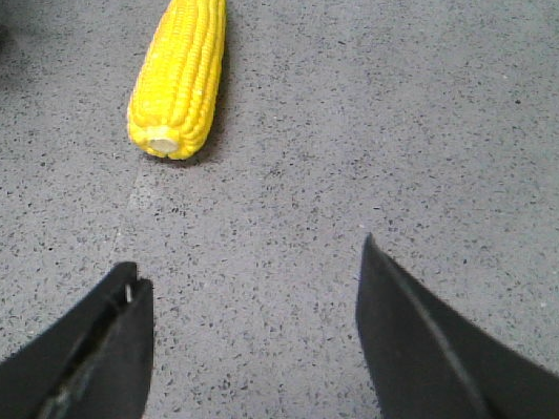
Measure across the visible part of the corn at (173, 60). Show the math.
Real span ≈ 4.8 cm
Opposite edges: (147, 54), (220, 73)
Span in the image = √((220 - 147)² + (73 - 54)²) = 75 px
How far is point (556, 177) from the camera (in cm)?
30.5
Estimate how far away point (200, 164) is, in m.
0.33
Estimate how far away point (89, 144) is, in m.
0.34
